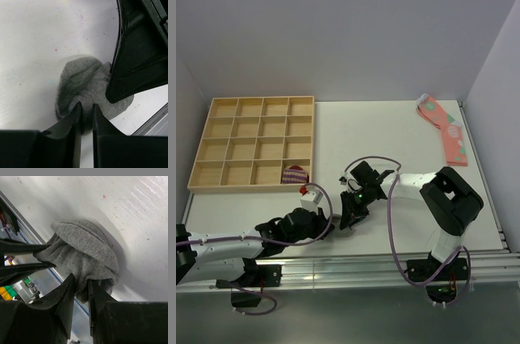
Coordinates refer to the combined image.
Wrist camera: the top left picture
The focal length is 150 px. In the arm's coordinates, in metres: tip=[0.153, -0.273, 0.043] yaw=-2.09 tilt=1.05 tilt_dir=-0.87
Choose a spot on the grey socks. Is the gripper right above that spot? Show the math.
Grey socks: pixel (84, 81)
Spot straight below the gripper: (75, 105)
Error right in the image ~ 0.005 m
Error up in the image ~ 0.028 m
Image right, in the arm's axes = (cos(yaw), sin(yaw)) = (cos(-2.09), sin(-2.09)) = (-0.496, -0.868)
Image up, in the arm's axes = (-sin(yaw), cos(yaw)) = (0.868, -0.496)
Move = error right * image right + error up * image up = 0.005 * (-0.496, -0.868) + 0.028 * (0.868, -0.496) = (0.022, -0.018) m
Goal = tip + move = (0.153, -0.273) + (0.022, -0.018) = (0.175, -0.291) m
Distance to move = sqrt(0.022**2 + (-0.018)**2) = 0.028 m
Lined up (within 0.02 m)? 0.028 >= 0.02, so no
